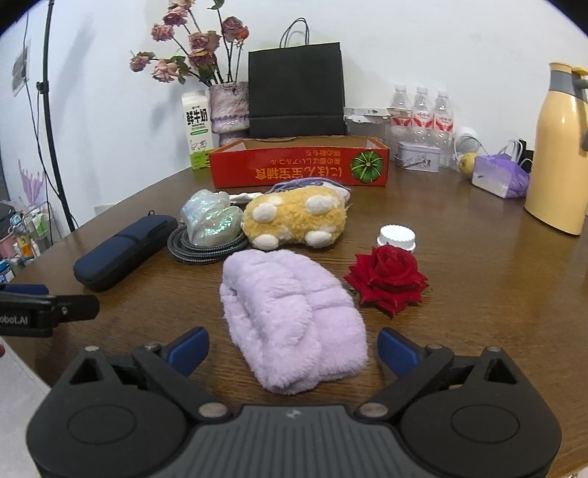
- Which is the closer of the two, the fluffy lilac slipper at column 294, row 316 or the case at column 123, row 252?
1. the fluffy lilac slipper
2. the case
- 1
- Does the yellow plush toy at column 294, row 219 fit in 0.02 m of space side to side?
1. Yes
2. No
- 2
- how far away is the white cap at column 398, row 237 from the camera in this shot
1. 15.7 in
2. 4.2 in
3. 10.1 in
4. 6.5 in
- 3
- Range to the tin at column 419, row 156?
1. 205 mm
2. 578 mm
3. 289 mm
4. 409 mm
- 2
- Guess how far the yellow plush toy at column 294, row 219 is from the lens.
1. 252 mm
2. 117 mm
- 1
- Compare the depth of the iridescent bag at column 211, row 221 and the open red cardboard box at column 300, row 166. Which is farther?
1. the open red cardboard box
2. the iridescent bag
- 1
